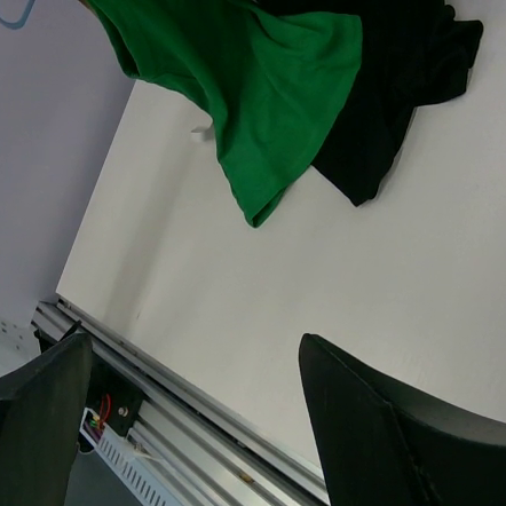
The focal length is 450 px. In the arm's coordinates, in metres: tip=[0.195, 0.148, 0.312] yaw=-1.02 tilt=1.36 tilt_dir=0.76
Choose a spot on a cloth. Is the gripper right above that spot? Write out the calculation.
Cloth: pixel (420, 52)
Spot straight below the gripper: (463, 410)
Offset right in the picture ≈ 0.044 m (measured parallel to the ground, though from here the point appears left of the landing spot)
Offset up in the picture ≈ 0.319 m
Picture right, in the arm's axes = (cos(yaw), sin(yaw)) = (cos(-1.02), sin(-1.02)) = (0.523, -0.852)
Picture up, in the arm's axes = (-sin(yaw), cos(yaw)) = (0.852, 0.523)
Move = offset right * picture right + offset up * picture up = 0.044 * (0.523, -0.852) + 0.319 * (0.852, 0.523) = (0.295, 0.129) m
Target = tip + move = (0.195, 0.148) + (0.295, 0.129) = (0.490, 0.277) m
Distance to move = sqrt(0.295^2 + 0.129^2) = 0.322 m
Lined up (within 0.02 m)? 0.322 >= 0.02, so no
